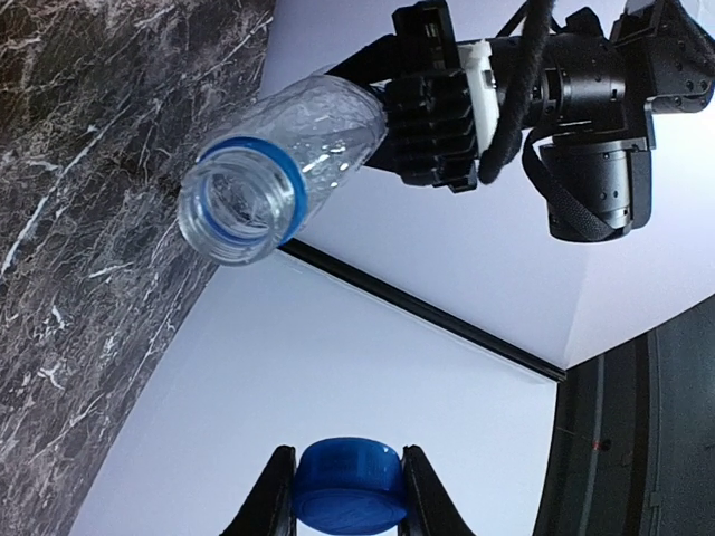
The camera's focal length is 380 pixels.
Estimate how far from the lens the blue cap @ (349, 484) is. Answer in centimeters.

Looking through the camera, the blue cap @ (349, 484) is about 7.2 cm away.

Distance of the blue cap @ (349, 484) relative to point (360, 391), in centimeters?

Straight-line distance, point (360, 391) to the blue cap @ (349, 484): 73.9 cm.

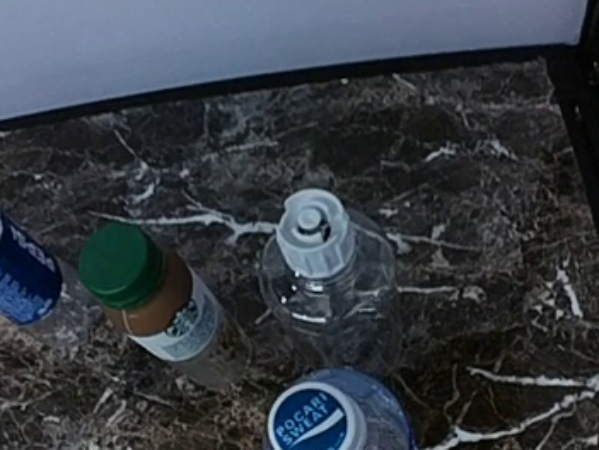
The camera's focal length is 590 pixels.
Estimate how far from the lens the plain white cap @ (313, 236) is. Answer in centimeters.

Looking through the camera, the plain white cap @ (313, 236) is about 24.4 cm away.

Distance of the printed white cap @ (313, 428) relative to the plain white cap @ (313, 236), in centimeters?

Straight-line distance, the plain white cap @ (313, 236) to the printed white cap @ (313, 428): 8.6 cm.

